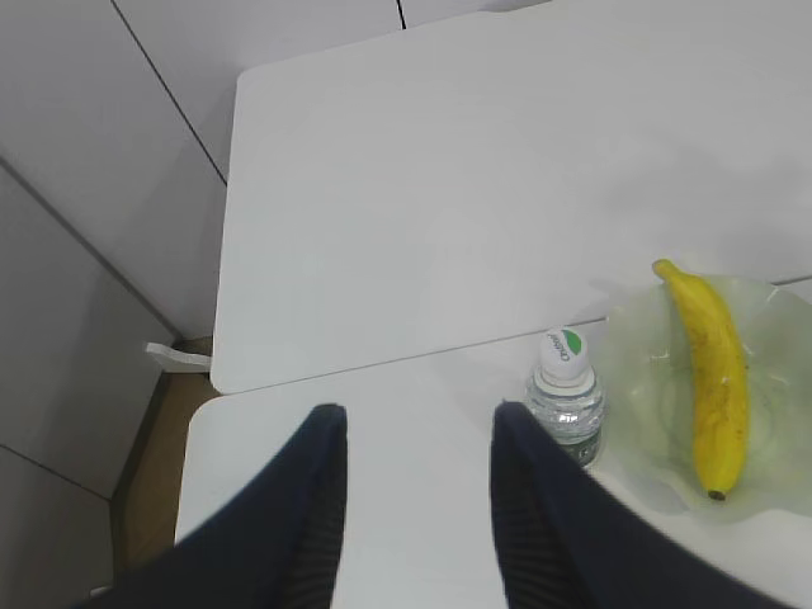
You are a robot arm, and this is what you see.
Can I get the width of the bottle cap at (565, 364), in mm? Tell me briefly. The physical width of the bottle cap at (565, 364) comes out to 29 mm.
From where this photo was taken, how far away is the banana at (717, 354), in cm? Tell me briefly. In this image, the depth of the banana at (717, 354) is roughly 53.5 cm.
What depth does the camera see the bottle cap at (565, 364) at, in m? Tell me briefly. From where the picture was taken, the bottle cap at (565, 364) is about 0.410 m away.
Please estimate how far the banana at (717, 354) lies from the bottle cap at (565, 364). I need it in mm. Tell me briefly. The banana at (717, 354) and the bottle cap at (565, 364) are 203 mm apart.
